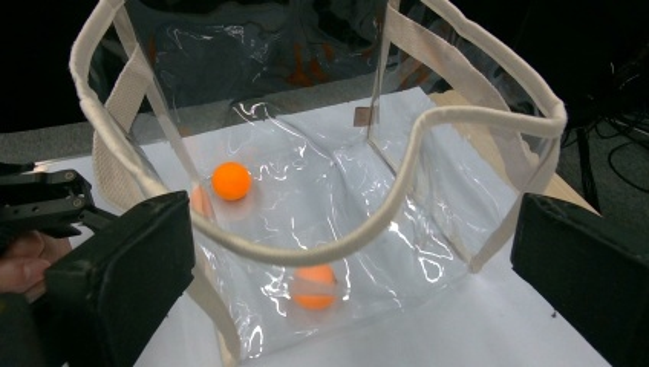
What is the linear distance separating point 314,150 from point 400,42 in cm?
16.0

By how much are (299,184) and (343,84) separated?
138mm

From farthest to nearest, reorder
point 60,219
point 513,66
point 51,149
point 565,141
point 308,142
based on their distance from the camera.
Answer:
point 565,141 → point 51,149 → point 308,142 → point 60,219 → point 513,66

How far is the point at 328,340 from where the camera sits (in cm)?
28.0

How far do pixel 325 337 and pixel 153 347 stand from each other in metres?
0.141

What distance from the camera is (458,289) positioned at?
312 mm

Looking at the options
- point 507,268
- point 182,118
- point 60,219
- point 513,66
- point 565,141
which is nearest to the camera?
point 513,66

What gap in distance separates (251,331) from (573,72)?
1524 millimetres

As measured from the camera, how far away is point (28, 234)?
225 millimetres

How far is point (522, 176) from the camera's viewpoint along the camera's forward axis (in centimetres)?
19.6

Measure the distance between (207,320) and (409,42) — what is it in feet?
0.963

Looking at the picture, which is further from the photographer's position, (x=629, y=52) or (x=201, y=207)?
(x=629, y=52)

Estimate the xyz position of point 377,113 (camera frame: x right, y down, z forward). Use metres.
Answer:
(0.063, -0.081, 0.392)

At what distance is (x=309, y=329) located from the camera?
285 mm

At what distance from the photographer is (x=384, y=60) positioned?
33.2 cm

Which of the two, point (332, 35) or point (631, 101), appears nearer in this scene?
point (332, 35)

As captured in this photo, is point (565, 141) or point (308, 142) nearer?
point (308, 142)

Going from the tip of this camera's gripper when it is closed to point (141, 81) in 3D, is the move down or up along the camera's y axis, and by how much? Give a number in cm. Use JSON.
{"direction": "up", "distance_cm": 7.9}

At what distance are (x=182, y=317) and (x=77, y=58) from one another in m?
0.216

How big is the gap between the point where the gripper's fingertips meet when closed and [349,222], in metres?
0.243

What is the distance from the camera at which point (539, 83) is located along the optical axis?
17.2 cm

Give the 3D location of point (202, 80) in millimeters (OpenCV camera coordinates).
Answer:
(-117, -100, 322)

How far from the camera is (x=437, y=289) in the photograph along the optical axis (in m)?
0.311

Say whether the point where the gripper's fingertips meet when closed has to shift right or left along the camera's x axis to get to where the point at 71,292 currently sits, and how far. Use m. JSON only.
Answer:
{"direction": "left", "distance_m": 0.049}

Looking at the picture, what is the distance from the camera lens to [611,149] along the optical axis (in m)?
1.357

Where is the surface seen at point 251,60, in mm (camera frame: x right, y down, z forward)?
(-72, -123, 333)

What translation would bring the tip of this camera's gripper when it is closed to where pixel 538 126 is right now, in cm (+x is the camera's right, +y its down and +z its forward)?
(9.3, -3.4, 4.4)
